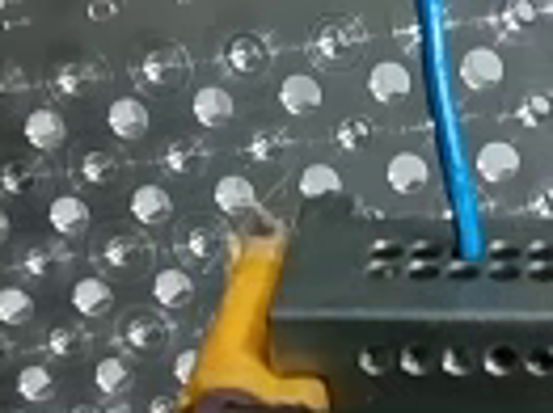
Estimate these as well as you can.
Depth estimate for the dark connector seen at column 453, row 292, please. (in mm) Estimated at 120 millimeters.
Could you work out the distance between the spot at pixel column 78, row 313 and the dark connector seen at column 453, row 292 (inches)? It's about 7.8 inches.
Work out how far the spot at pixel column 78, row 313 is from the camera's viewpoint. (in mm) It's 308 millimeters away.
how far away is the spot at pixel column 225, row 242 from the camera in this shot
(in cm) Looks like 29.0 centimeters.
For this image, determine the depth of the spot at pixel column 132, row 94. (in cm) 28.7 centimeters from the camera.
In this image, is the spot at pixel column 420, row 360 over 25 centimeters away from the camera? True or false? False
